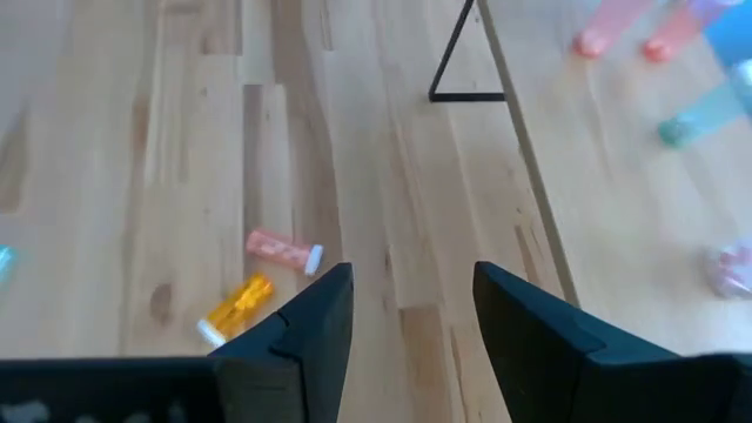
Input: What advance is still needed to bring the fingertips level with the pink bottle at (282, 249) (millimetres)? Reply in plain English.
Output: The forward offset of the pink bottle at (282, 249) from the gripper's fingertips along the gripper's axis is 209 mm.
Input: What's the left-right separation from the fingertips to the pink bottle at (282, 249) (millimetres)? Reply in plain English.
Output: The left/right displacement of the pink bottle at (282, 249) relative to the tool tip is 101 mm left.
Input: Which direction and how far sideways to align the fingertips with the orange bottle at (235, 308) (millimetres)? Reply in plain English.
Output: To be in line with the orange bottle at (235, 308), the fingertips should slide 131 mm left.
Input: How much more must the gripper move forward for its fingers to be level with the orange bottle at (235, 308) (millimetres)? Reply in plain English.
Output: Along the gripper's pointing direction, the orange bottle at (235, 308) lies ahead of the fingertips by 164 mm.
